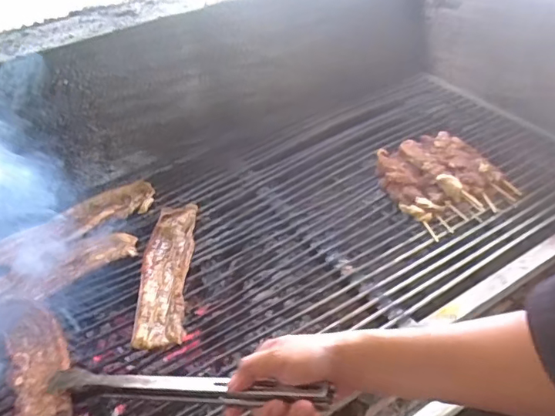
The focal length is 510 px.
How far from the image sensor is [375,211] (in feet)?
2.710

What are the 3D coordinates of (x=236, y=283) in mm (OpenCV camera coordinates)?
(-61, 111, 754)

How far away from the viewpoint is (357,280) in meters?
0.729

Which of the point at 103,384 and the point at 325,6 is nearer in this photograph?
the point at 103,384

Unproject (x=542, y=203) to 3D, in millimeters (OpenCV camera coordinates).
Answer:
(428, -7, 839)

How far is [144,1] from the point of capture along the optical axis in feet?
2.996

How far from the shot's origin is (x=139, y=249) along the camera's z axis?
2.672 ft

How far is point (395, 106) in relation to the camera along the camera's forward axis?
3.541 ft

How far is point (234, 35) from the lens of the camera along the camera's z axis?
3.062 ft

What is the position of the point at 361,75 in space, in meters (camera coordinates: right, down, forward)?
(0.184, -0.288, 1.119)

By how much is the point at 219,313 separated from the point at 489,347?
373mm

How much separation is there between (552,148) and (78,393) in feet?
2.900

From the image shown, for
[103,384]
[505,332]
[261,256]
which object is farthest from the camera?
[261,256]

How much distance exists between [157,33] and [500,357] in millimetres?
703

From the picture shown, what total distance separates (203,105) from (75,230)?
1.092 feet

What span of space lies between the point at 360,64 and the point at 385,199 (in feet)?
1.313

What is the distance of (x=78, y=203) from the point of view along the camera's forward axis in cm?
90.5

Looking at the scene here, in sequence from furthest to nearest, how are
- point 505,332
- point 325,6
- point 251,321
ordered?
1. point 325,6
2. point 251,321
3. point 505,332

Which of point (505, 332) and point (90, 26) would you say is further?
point (90, 26)

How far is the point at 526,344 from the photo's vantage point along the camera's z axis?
0.449 m

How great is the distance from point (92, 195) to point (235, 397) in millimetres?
552

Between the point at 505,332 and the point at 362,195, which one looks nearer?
the point at 505,332

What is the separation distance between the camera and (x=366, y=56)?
111.0cm
